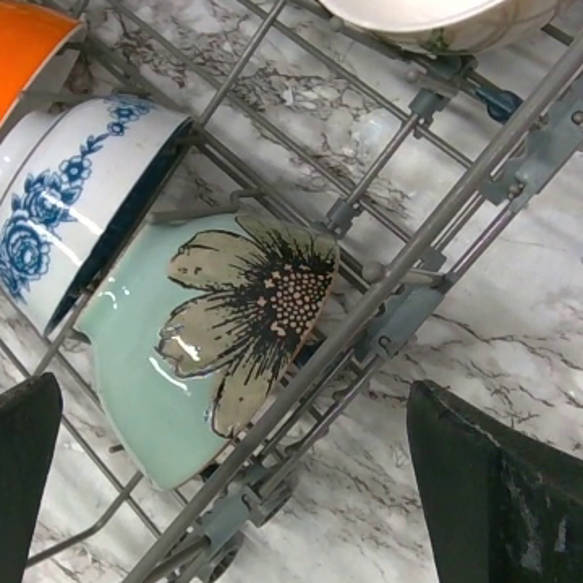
1. How far to go forward till I'm level with the pale teal flowered bowl at (x=204, y=311) in centimetres? A rough figure will do. Write numbers in words.
Five centimetres.
2. With respect to the gripper, is the white bowl at (x=72, y=182) located on the left or on the right?
Left.
3. How far must the end effector move forward until its tips are level with the white bowl at (x=72, y=182) in centimetres? A rough figure will do. Write numbers in words.
Eleven centimetres.
4. How far left or right should I steer the arm to line up with the pale teal flowered bowl at (x=204, y=311) in centimetres? A rough figure will do. Write numbers in words.
Left one centimetre.
